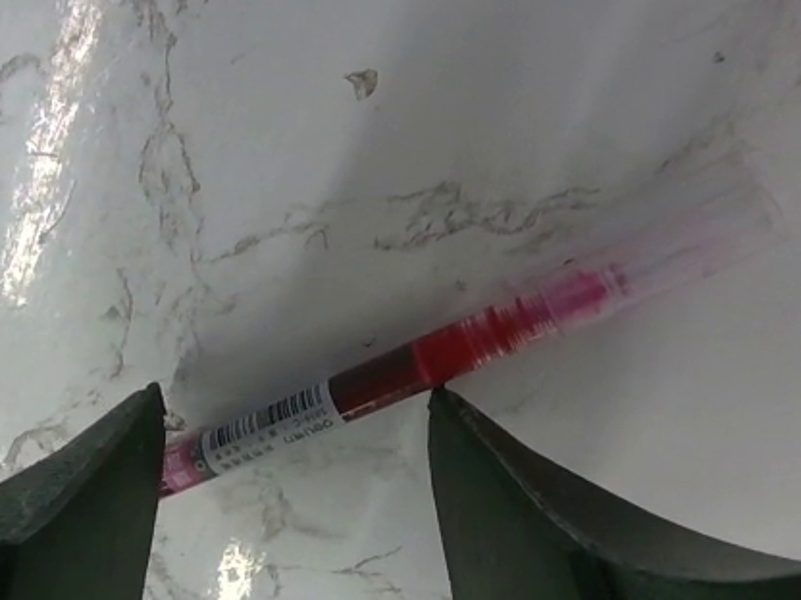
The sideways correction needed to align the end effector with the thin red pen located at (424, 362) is 25 millimetres right.
